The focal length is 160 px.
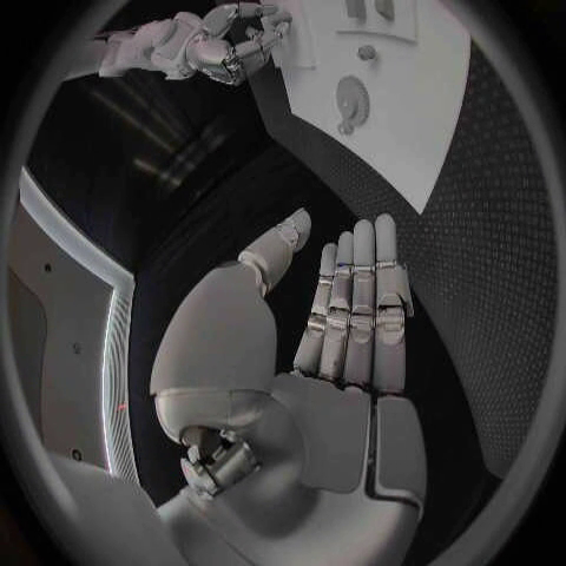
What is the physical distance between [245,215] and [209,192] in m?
0.69

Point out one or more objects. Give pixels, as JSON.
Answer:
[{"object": "disc", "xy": [349, 96]}, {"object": "board", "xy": [414, 131]}]

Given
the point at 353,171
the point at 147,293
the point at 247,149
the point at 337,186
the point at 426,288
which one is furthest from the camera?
the point at 247,149

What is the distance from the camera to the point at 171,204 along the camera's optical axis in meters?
1.30

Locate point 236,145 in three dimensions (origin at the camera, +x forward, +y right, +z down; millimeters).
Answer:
(1333, -488, -1109)

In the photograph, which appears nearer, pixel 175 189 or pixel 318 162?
pixel 318 162

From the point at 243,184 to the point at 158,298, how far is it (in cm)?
107.4

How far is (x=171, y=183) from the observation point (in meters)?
1.19

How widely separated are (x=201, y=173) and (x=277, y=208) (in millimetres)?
923

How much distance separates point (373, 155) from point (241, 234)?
97.2 cm

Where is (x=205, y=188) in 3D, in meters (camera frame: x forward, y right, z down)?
(1.417, -0.816, -0.791)

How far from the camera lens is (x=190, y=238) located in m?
1.22

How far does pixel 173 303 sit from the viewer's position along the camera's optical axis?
96.4 centimetres

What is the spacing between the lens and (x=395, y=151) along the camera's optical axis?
0.512ft

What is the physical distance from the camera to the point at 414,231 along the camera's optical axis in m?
0.20

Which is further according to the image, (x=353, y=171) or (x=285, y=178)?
(x=285, y=178)

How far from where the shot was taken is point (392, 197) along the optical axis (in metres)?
0.21

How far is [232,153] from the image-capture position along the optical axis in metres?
1.36
